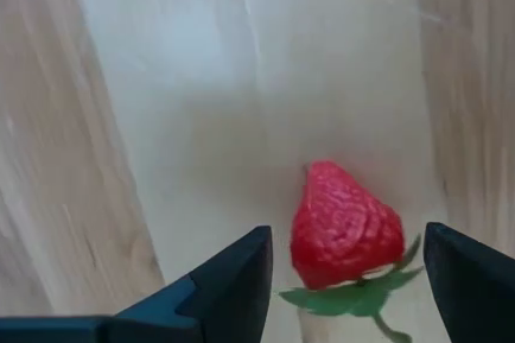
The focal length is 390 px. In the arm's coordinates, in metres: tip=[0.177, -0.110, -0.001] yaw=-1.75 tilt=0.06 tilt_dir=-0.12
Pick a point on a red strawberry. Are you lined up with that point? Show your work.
Red strawberry: pixel (341, 242)
Spot straight below the gripper: (346, 242)
Offset right in the image ≈ -0.002 m
Offset up in the image ≈ 0.007 m
Image right, in the arm's axes = (cos(yaw), sin(yaw)) = (cos(-1.75), sin(-1.75)) = (-0.178, -0.984)
Image up, in the arm's axes = (-sin(yaw), cos(yaw)) = (0.984, -0.178)
Move = offset right × image right + offset up × image up = -0.002 × (-0.178, -0.984) + 0.007 × (0.984, -0.178) = (0.007, 0.001) m
Target = tip + move = (0.177, -0.110) + (0.007, 0.001) = (0.184, -0.109) m
Distance to move = √(0.007² + 0.001²) = 0.007 m
Lined up (within 0.02 m)? 0.007 < 0.02, so yes
